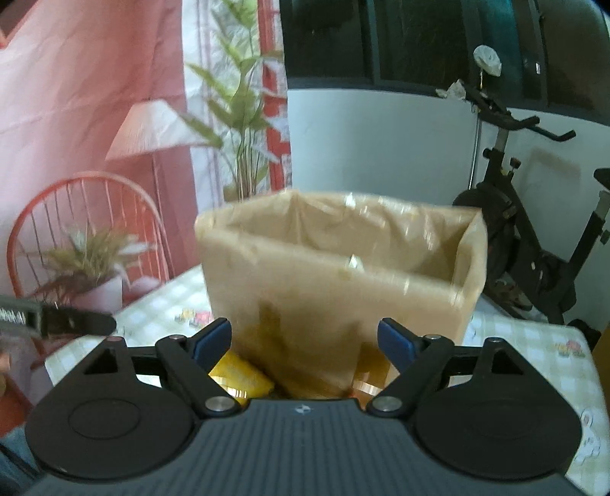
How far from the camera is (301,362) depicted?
26.7 cm

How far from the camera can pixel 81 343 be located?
0.410m

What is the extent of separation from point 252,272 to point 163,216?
0.476 meters

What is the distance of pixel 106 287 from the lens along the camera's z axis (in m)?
0.527

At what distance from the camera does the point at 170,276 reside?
0.669m

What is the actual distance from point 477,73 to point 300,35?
1061mm

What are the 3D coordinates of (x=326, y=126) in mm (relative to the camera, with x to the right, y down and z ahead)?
(105, -551, 1166)

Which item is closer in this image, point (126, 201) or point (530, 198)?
point (126, 201)

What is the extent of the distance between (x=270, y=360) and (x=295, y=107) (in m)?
1.084

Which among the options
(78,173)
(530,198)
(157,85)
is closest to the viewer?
(78,173)

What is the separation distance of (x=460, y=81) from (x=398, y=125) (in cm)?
56.9

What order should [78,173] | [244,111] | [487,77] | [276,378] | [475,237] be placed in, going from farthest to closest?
1. [487,77]
2. [244,111]
3. [78,173]
4. [276,378]
5. [475,237]

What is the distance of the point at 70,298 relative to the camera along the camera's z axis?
17.80 inches

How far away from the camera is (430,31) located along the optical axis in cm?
117.2

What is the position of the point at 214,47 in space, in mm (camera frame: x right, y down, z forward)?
(-233, -540, 580)

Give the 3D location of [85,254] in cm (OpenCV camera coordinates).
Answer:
(-45.9, 0.5, 47.2)

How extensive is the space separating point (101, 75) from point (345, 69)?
1195 mm

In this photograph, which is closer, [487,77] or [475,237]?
[475,237]

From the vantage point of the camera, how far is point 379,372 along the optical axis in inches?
8.26

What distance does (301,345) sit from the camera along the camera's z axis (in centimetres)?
25.5

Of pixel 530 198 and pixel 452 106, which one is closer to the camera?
pixel 530 198

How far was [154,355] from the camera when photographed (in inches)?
3.06

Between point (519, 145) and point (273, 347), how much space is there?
58.77 inches
